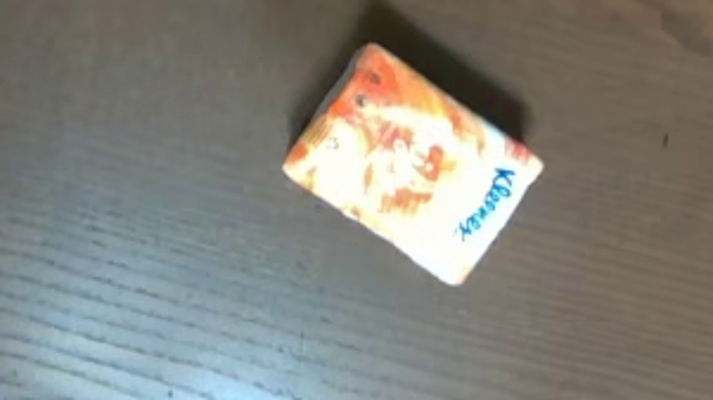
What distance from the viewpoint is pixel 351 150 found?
0.255 meters

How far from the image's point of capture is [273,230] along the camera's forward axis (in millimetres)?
287

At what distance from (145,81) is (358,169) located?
8.4cm

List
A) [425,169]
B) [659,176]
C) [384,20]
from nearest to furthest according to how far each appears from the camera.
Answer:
[425,169]
[384,20]
[659,176]

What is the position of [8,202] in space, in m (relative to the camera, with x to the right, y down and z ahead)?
(-0.124, 0.001, 0.275)

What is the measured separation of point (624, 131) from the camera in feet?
0.966

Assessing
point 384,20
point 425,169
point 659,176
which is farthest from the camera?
point 659,176

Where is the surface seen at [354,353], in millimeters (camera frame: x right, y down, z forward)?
(-1, 58, 298)

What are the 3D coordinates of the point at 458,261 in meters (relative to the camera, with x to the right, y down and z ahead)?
(0.035, 0.021, 0.267)

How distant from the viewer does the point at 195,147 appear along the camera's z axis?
0.914 ft

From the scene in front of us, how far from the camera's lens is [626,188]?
29.8cm

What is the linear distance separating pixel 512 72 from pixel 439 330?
0.336 ft

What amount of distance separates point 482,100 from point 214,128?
0.099m

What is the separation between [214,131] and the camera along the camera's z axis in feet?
0.913

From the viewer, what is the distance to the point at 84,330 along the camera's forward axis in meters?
0.285

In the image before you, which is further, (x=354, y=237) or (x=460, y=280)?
(x=354, y=237)

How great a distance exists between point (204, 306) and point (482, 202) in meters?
0.109

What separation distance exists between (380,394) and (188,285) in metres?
0.084

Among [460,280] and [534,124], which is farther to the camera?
[534,124]

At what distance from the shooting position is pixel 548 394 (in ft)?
1.013

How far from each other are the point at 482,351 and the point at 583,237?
0.059 meters

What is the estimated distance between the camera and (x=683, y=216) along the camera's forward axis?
0.994 feet

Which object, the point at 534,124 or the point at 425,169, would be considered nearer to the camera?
the point at 425,169
